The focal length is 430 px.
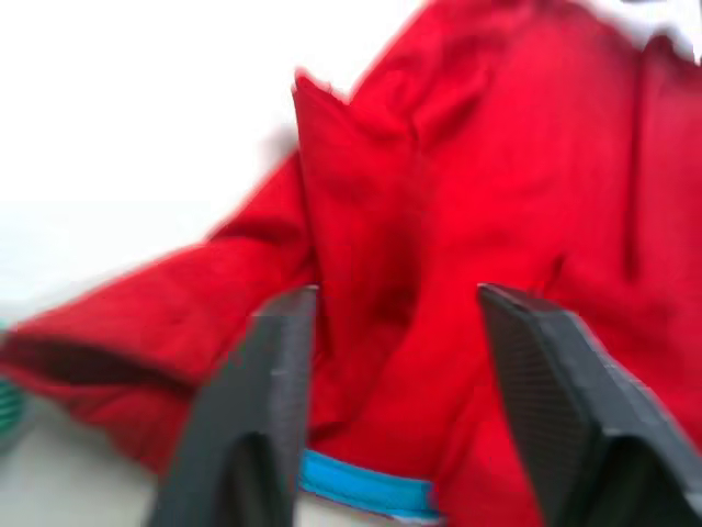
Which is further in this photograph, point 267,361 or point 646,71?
point 646,71

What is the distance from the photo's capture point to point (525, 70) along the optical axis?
244mm

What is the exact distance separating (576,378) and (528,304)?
1.8 cm

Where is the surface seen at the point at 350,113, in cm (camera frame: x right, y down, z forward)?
(0.0, -5.8, 17.0)

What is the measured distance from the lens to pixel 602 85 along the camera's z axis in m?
0.259

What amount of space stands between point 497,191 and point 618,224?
0.063 meters

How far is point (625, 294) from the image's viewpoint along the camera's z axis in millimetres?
173

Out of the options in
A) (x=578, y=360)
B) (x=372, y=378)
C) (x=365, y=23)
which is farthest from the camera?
(x=365, y=23)

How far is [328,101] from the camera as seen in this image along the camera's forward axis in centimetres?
16.4

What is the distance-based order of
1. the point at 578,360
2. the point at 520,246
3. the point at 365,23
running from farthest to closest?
the point at 365,23 → the point at 520,246 → the point at 578,360

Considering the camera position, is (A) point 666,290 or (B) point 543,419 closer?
(B) point 543,419

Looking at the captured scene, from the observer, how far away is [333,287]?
0.135m

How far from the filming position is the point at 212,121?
0.584 ft

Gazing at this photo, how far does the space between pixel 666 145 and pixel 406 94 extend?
0.158 m

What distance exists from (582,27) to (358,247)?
258mm

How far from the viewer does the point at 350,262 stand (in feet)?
0.459

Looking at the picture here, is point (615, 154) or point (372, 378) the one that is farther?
point (615, 154)

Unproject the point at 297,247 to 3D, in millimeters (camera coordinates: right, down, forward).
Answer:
(-18, -5, 142)

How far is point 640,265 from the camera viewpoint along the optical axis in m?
0.184

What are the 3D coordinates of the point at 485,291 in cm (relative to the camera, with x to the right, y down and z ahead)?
(2.9, 0.6, 9.3)

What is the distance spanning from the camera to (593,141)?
0.231 meters

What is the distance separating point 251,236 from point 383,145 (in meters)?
0.068

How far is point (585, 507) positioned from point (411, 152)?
0.477ft
